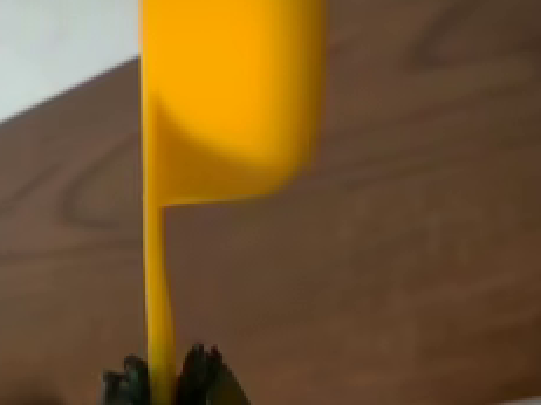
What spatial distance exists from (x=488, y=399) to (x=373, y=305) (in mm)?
62

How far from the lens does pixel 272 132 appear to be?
11.7cm

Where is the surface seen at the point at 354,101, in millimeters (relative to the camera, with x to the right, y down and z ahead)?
(42, -52, 402)

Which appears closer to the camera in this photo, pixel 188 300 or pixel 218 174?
pixel 218 174

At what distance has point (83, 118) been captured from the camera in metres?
0.52

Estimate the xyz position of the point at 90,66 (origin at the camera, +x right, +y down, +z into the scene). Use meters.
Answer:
(-0.127, -0.096, 0.520)

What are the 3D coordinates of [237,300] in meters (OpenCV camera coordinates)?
(-0.018, 0.048, 0.382)

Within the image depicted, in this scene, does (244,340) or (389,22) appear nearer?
(244,340)

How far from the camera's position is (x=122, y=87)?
508 millimetres

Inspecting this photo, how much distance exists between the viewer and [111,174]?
475mm

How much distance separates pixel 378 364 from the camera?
1.087 feet

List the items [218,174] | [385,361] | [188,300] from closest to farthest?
[218,174], [385,361], [188,300]

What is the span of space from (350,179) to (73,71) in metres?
0.24

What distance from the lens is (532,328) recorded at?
30.8 cm

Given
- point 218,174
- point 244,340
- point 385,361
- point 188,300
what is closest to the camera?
point 218,174

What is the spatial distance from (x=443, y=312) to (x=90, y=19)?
29.3cm

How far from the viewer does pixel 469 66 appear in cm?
37.7

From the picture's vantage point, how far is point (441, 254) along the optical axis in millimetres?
340

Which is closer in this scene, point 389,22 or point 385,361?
point 385,361

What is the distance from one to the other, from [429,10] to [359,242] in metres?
0.13

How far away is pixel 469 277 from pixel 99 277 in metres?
0.21

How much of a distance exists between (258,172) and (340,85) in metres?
0.30

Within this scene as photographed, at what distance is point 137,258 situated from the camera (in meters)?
0.43
